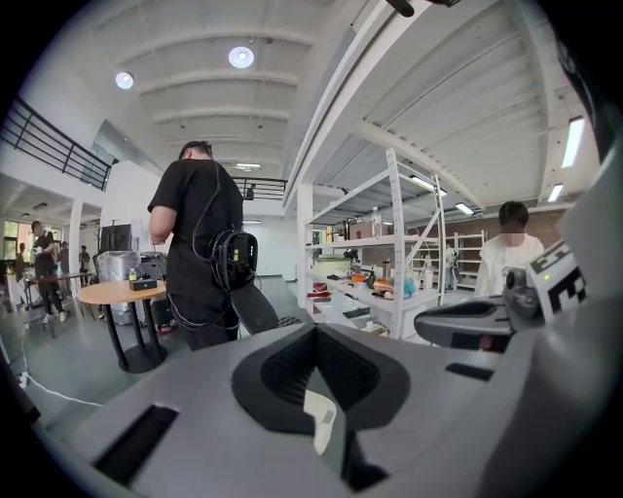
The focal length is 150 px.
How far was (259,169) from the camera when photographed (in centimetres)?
645.4

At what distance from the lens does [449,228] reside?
4178mm

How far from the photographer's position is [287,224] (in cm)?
577.0

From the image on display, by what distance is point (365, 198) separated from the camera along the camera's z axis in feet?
4.255

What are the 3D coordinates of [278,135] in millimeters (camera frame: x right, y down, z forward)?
(-1354, -4372, 4697)

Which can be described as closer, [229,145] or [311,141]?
[311,141]

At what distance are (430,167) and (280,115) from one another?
15.366ft

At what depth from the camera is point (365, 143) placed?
5.660ft

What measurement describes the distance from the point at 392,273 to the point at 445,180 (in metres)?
2.327

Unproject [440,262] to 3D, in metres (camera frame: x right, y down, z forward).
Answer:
(1.000, 0.096, 0.958)

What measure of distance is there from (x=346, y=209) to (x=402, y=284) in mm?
1155

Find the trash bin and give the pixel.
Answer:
(318, 417)

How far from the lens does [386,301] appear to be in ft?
2.847

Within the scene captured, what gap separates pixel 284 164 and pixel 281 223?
7.713 ft

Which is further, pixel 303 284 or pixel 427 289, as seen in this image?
pixel 303 284

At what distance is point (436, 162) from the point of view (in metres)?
1.814

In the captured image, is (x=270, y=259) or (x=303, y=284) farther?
(x=270, y=259)

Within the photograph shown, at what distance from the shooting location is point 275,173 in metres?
6.675
